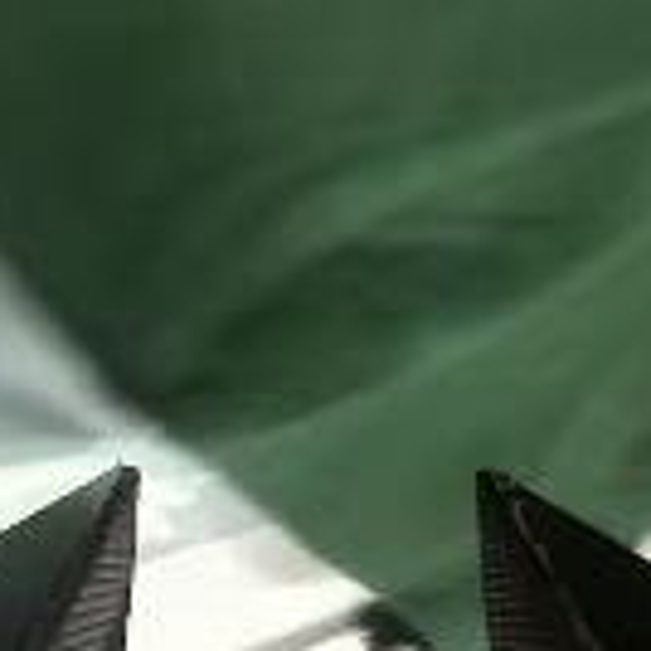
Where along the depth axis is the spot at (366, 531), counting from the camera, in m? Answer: ~0.252 m
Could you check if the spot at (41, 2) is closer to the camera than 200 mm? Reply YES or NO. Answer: YES
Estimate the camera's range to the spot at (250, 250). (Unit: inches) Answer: ~6.6 in
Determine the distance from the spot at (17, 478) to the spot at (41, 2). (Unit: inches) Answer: ~3.1 in
